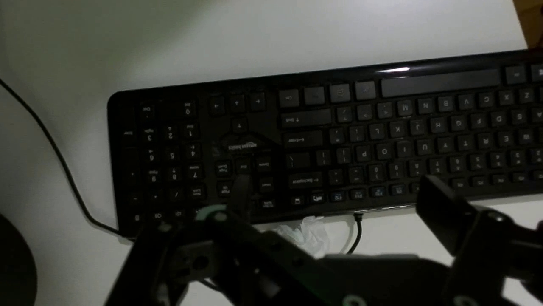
1. Give me the depth of the crumpled tissue at (312,235).
Roughly 0.290 m from the viewpoint.
2. Depth reading at the spot at (523,155)?
Close to 0.290 m.
3. How far into the scene is the spot at (521,159), counting from the camera?
Its depth is about 0.290 m.
4. How far does the spot at (10,239) lie from the point of view of this shot?
Somewhere near 0.301 m.
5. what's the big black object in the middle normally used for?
typing on a computer
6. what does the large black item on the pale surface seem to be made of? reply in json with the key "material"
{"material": "plastic"}
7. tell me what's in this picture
a black keyboard lies upside down to the camera on a pale surface, with dark cables, a crumpled whitish thing and dark gripper parts in front of it.
